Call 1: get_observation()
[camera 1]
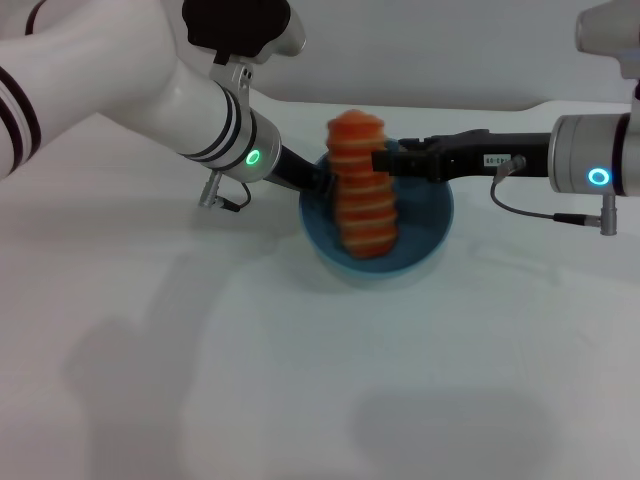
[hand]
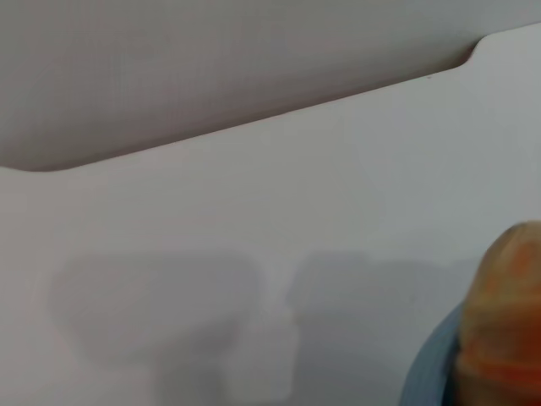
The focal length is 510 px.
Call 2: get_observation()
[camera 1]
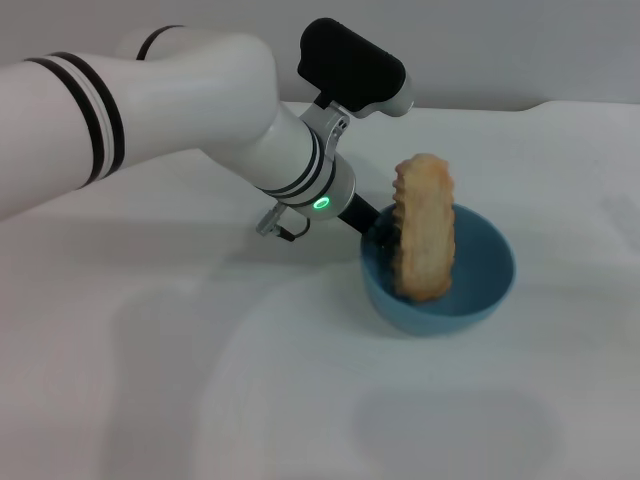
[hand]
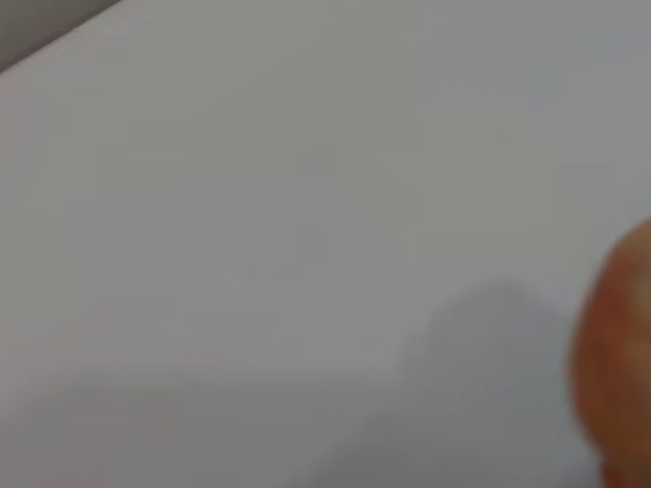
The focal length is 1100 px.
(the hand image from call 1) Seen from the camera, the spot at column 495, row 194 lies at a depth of 34 cm.
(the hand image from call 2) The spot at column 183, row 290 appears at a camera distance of 28 cm.
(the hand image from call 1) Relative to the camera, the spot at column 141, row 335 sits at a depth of 25 cm.
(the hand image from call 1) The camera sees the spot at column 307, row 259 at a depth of 29 cm.
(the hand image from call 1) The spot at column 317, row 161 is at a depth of 33 cm.
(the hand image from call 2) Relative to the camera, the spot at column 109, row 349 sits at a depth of 27 cm.
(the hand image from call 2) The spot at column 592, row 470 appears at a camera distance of 25 cm.
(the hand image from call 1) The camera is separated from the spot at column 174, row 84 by 31 cm.
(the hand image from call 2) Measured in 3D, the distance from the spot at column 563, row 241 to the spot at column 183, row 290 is 10 cm.
